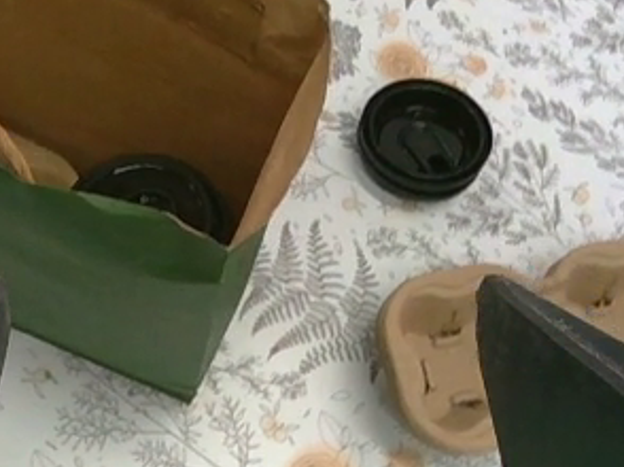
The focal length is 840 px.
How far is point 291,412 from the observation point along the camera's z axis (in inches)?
20.47

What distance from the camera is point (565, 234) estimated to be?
0.60 metres

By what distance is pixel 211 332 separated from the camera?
1.143ft

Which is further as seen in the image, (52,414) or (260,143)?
(52,414)

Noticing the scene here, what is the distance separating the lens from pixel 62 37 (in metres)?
0.40

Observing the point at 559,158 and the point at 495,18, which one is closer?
the point at 559,158

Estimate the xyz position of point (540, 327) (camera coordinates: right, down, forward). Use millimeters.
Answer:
(32, 13, 122)

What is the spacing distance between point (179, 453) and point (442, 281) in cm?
18.7

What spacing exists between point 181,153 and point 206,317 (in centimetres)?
14.4

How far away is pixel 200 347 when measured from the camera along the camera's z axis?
1.217 feet

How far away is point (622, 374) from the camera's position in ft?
0.33

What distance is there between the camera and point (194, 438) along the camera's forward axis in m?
0.50

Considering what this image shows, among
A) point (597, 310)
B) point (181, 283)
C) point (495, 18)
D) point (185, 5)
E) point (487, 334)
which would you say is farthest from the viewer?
point (495, 18)

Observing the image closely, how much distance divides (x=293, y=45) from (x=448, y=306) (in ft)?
0.76

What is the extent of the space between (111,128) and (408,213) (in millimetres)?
229

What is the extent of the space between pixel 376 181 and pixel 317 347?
0.13m

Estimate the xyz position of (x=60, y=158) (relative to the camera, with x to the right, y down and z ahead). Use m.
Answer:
(-0.151, -0.045, 0.488)

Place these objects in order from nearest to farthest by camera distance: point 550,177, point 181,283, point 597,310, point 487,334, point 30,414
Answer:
1. point 487,334
2. point 181,283
3. point 30,414
4. point 597,310
5. point 550,177

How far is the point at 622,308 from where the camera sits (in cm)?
55.8

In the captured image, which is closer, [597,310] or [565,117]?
[597,310]

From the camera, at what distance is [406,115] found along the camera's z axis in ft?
1.96

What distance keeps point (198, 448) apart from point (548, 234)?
0.933ft

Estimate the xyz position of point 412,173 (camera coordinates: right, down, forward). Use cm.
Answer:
(6.6, -4.1, 55.7)
